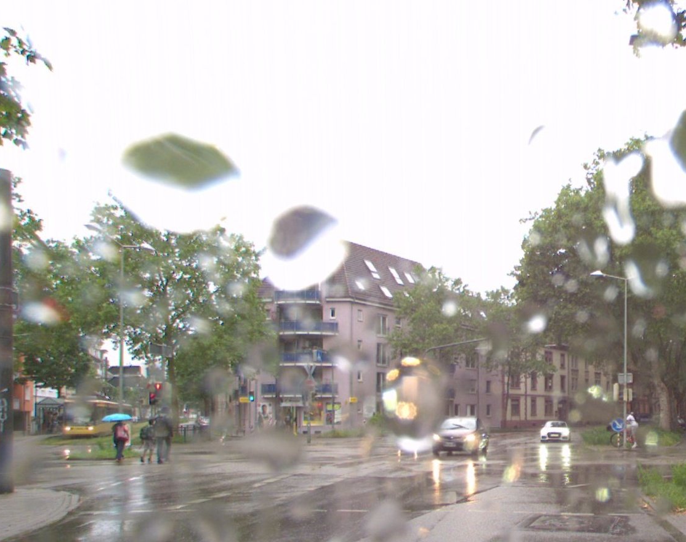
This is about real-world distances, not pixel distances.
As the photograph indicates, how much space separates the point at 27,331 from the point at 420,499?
73.7ft

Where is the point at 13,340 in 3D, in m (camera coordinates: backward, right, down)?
(-9.86, -4.25, 1.07)

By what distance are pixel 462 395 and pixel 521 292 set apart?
2855cm

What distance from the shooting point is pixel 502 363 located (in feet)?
204

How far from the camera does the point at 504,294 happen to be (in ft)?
207

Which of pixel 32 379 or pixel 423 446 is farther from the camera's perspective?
pixel 423 446

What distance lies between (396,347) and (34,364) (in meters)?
44.6

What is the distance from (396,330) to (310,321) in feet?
29.3

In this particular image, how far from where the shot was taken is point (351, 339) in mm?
56119

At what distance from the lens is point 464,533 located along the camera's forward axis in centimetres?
686

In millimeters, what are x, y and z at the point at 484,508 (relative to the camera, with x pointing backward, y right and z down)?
(-8619, 2060, 3527)

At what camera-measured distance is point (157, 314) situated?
47.6 meters

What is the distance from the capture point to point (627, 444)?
23468 mm

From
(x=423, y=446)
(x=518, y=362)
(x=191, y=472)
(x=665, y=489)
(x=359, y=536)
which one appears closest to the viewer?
(x=359, y=536)

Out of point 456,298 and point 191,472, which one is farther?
point 456,298

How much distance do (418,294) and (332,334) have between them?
8411 mm

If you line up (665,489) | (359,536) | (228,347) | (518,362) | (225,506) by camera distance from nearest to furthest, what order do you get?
(359,536), (665,489), (225,506), (228,347), (518,362)

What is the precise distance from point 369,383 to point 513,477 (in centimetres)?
4417

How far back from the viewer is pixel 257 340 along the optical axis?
41131mm

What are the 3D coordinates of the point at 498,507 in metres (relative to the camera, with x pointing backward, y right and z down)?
(-8.69, 2.31, 3.57)

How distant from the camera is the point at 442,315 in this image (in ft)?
177

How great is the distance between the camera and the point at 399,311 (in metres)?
56.2

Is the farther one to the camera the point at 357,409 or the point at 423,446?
the point at 357,409
